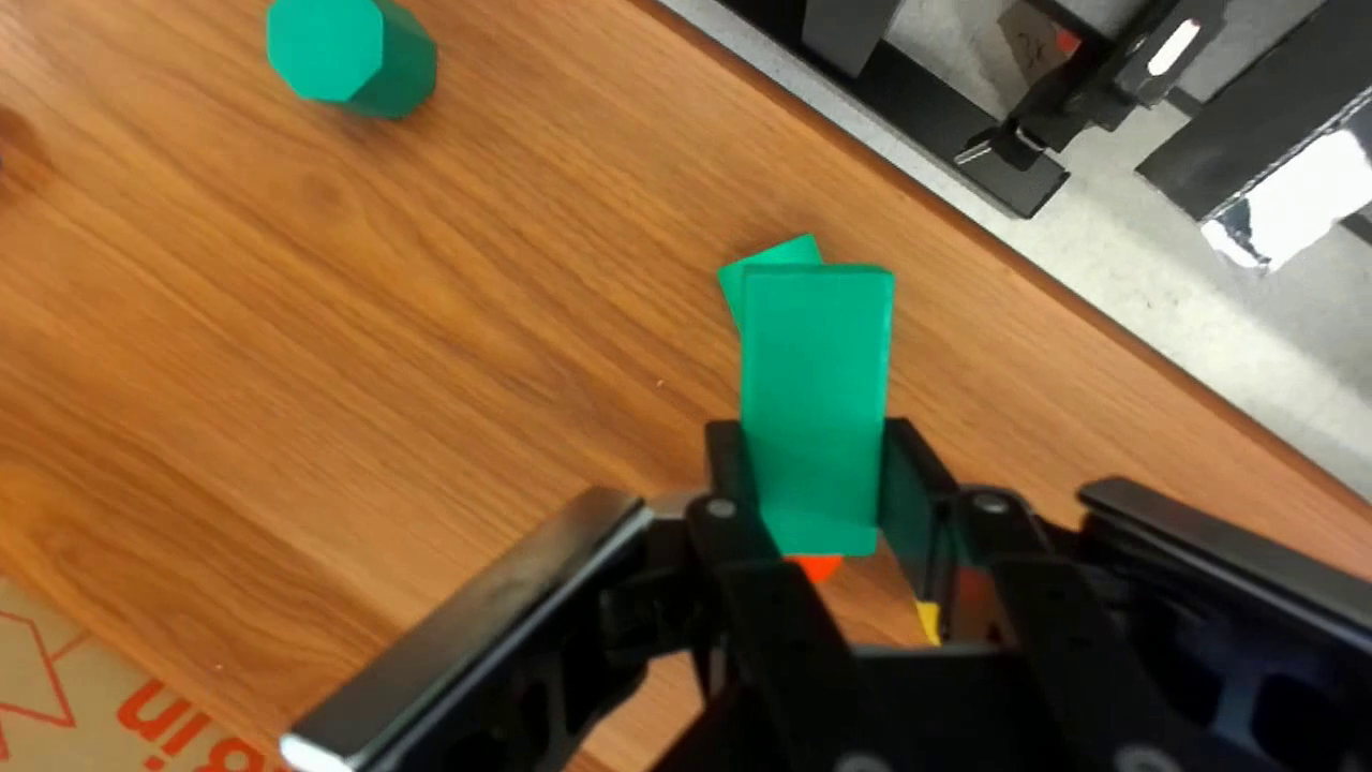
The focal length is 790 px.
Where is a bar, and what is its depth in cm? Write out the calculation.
Location: (816, 365)
Edges: (739, 399), (886, 409)
Size in pixels = √((886 - 739)² + (409 - 399)²) = 147 px
Actual size ≈ 3.0 cm
Depth = focal length × actual size / size in pixels = 790 × 3.0 / 147 = 16.1 cm
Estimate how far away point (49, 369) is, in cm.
33.6
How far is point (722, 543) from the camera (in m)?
0.12
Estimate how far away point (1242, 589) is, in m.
0.10
